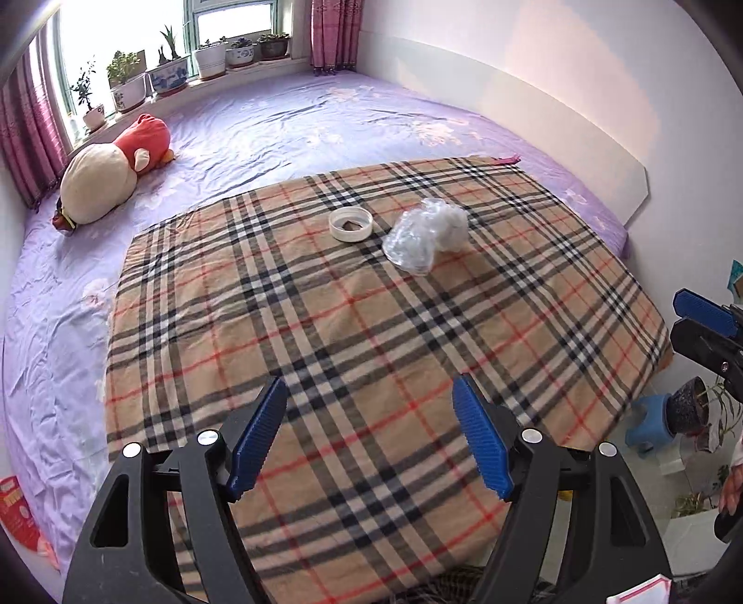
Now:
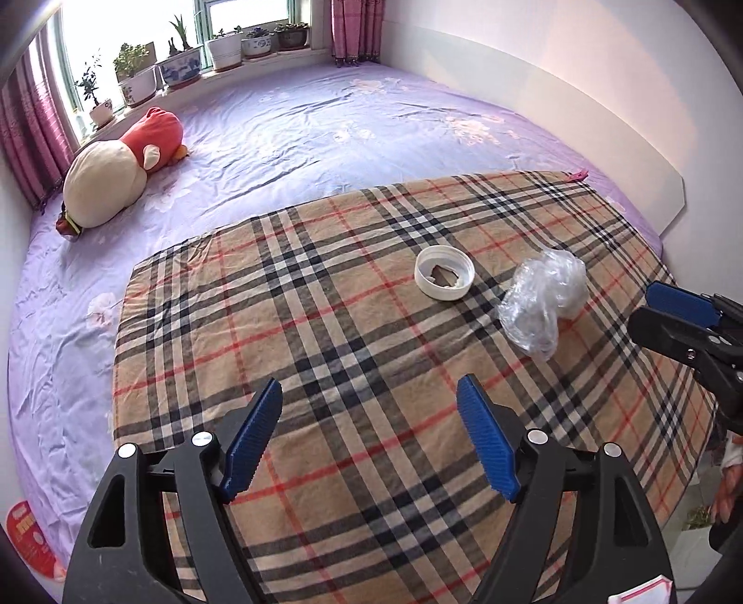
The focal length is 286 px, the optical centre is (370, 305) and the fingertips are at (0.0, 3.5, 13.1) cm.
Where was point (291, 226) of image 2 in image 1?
[250, 203]
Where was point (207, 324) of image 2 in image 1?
[186, 264]
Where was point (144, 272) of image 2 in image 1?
[142, 237]
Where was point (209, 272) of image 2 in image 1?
[190, 233]
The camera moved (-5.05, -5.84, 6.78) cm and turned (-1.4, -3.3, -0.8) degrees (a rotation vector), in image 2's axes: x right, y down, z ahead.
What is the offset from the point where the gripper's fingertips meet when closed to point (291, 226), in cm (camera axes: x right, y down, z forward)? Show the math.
Match in image 1: (250, 203)
Lens distortion: too large to triangulate
Depth by eye ~ 21.7 cm
Right of the camera ~ -6.3 cm
Down from the camera ~ -6.3 cm
From the fingertips = (right, down, depth) - fingertips = (-6.3, -6.3, 21.7) - (0.0, 3.5, 13.1) = (-6.3, -9.8, 8.6) cm
Would the fingertips close on that exact spot? no
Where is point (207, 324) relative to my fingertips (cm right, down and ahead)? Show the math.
Match in image 1: (186, 264)
Lens distortion: too large to triangulate
Depth by eye ~ 16.4 cm
Right of the camera ~ -10.5 cm
Down from the camera ~ 1.2 cm
From the fingertips = (right, down, depth) - fingertips = (-10.5, 1.2, 16.4) - (0.0, 3.5, 13.1) = (-10.5, -2.3, 3.3) cm
Would the fingertips close on that exact spot? no
